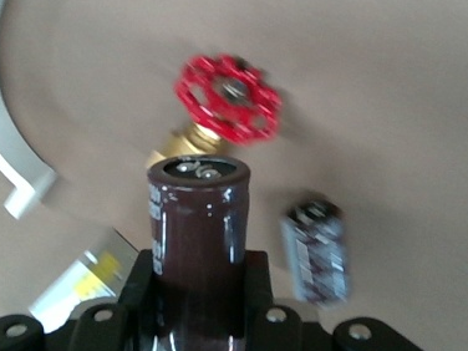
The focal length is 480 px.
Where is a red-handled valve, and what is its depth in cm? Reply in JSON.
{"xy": [220, 88], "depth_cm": 22.0}
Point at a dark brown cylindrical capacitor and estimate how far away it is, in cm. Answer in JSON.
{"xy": [198, 191], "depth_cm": 13.1}
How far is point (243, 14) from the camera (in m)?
0.24
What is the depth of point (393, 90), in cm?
23.6
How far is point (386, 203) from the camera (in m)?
0.25
